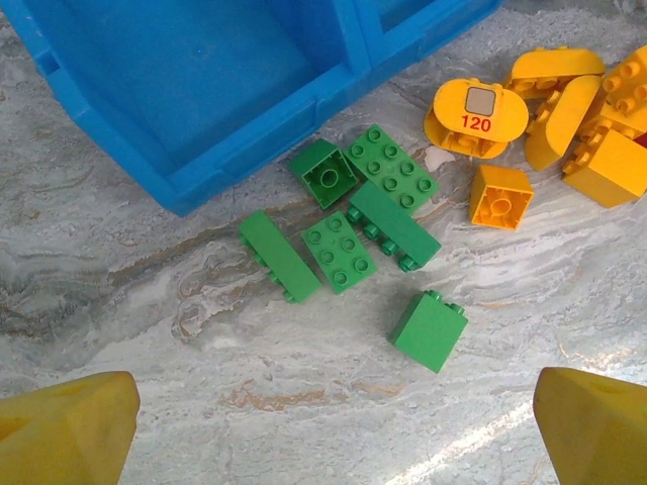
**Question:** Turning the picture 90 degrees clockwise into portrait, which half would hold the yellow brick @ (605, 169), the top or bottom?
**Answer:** Bottom.

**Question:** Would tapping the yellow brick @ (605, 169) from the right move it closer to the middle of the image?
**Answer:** Yes.

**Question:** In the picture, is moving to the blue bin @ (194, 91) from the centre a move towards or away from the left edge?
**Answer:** Towards.

